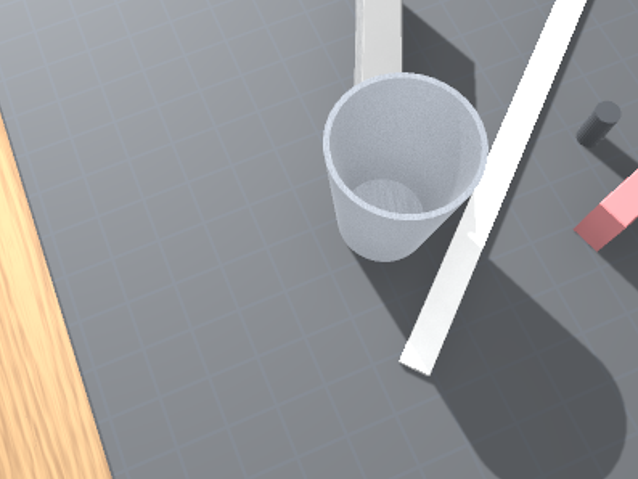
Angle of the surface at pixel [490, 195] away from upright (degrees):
90 deg
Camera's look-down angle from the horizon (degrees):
71 deg
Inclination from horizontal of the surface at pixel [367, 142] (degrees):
83 deg
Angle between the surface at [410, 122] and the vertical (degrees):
7 deg
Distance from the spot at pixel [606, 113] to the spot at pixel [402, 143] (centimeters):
12.2 cm
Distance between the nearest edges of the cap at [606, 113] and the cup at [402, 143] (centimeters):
10.0 cm
